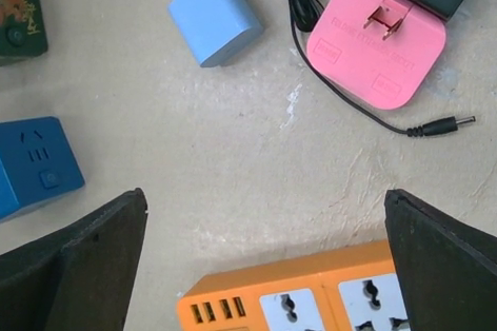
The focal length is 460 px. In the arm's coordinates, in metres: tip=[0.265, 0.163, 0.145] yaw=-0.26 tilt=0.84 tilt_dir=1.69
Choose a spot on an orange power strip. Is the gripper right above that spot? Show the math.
Orange power strip: at (311, 306)
Going straight down, the gripper lands at: (352, 155)
Gap right in the image ~ -0.017 m
Gap up in the image ~ -0.083 m
Image right, in the arm's axes = (cos(yaw), sin(yaw)) = (cos(-0.26), sin(-0.26)) = (0.966, -0.257)
Image up, in the arm's axes = (-sin(yaw), cos(yaw)) = (0.257, 0.966)
Move = gap right * image right + gap up * image up = -0.017 * (0.966, -0.257) + (-0.083) * (0.257, 0.966) = (-0.038, -0.076) m
Target = tip + move = (0.265, 0.163) + (-0.038, -0.076) = (0.227, 0.087) m
Length of the move = sqrt((-0.038)**2 + (-0.076)**2) = 0.085 m
Lined up (within 0.02 m)? 0.085 >= 0.02, so no
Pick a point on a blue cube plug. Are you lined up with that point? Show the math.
Blue cube plug: at (11, 168)
Going straight down, the gripper lands at: (352, 155)
Gap right in the image ~ -0.210 m
Gap up in the image ~ -0.011 m
Image right, in the arm's axes = (cos(yaw), sin(yaw)) = (cos(-0.26), sin(-0.26)) = (0.966, -0.257)
Image up, in the arm's axes = (-sin(yaw), cos(yaw)) = (0.257, 0.966)
Move = gap right * image right + gap up * image up = -0.210 * (0.966, -0.257) + (-0.011) * (0.257, 0.966) = (-0.206, 0.043) m
Target = tip + move = (0.265, 0.163) + (-0.206, 0.043) = (0.059, 0.206) m
Length of the move = sqrt((-0.206)**2 + 0.043**2) = 0.210 m
Lined up (within 0.02 m)? 0.210 >= 0.02, so no
